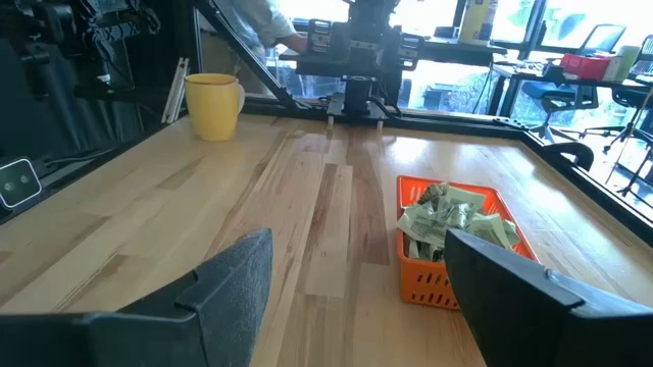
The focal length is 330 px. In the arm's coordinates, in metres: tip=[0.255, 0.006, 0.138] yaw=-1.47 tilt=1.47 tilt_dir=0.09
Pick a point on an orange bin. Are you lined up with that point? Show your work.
Orange bin: pixel (427, 290)
Going straight down, the gripper lands: below the image
Offset right in the image ≈ 0.076 m
Offset up in the image ≈ 0.118 m
Image right, in the arm's axes = (cos(yaw), sin(yaw)) = (cos(-1.47), sin(-1.47)) = (0.101, -0.995)
Image up, in the arm's axes = (-sin(yaw), cos(yaw)) = (0.995, 0.101)
Move = offset right * image right + offset up * image up = 0.076 * (0.101, -0.995) + 0.118 * (0.995, 0.101) = (0.125, -0.064) m
Target = tip + move = (0.255, 0.006) + (0.125, -0.064) = (0.380, -0.058) m
Distance to move = sqrt(0.125^2 + (-0.064)^2) = 0.140 m
Lined up (within 0.02 m)? 0.140 >= 0.02, so no
